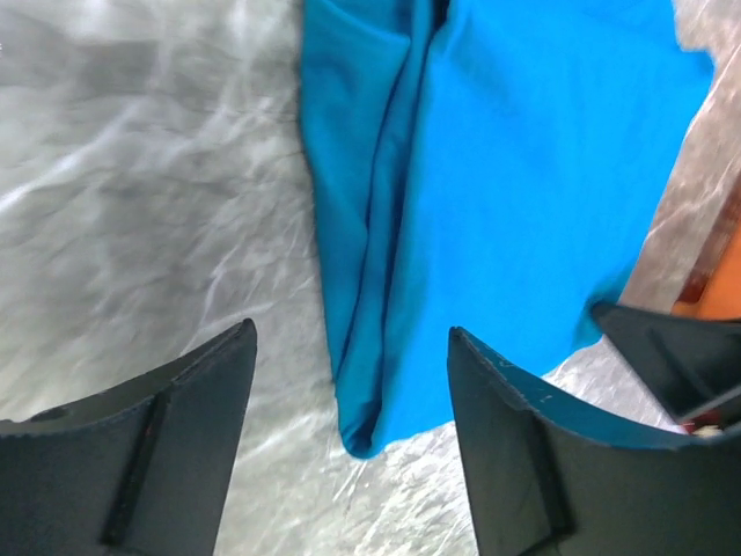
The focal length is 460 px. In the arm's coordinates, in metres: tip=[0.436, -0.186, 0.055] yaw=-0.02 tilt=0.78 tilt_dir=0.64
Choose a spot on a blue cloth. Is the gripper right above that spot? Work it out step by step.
Blue cloth: pixel (492, 141)
Where the gripper would land: (286, 287)
Offset right in the image ≈ 0.083 m
Offset up in the image ≈ 0.053 m
Image right, in the arm's axes = (cos(yaw), sin(yaw)) = (cos(-0.02), sin(-0.02)) = (1.000, -0.020)
Image up, in the arm's axes = (-sin(yaw), cos(yaw)) = (0.020, 1.000)
Move = offset right × image right + offset up × image up = 0.083 × (1.000, -0.020) + 0.053 × (0.020, 1.000) = (0.084, 0.051) m
Target = tip + move = (0.436, -0.186) + (0.084, 0.051) = (0.520, -0.135) m
Distance to move = √(0.084² + 0.051²) = 0.098 m
Lined up (within 0.02 m)? 0.098 ≥ 0.02, so no
